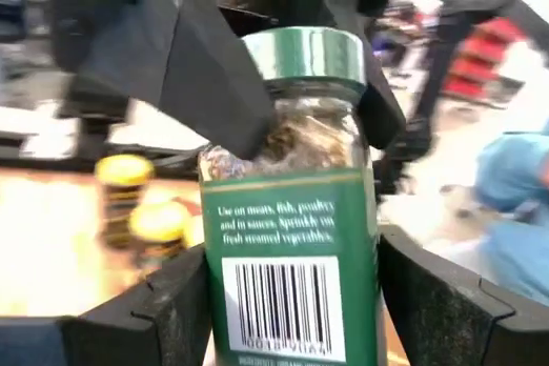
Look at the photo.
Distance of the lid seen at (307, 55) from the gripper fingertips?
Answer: 5.9 cm
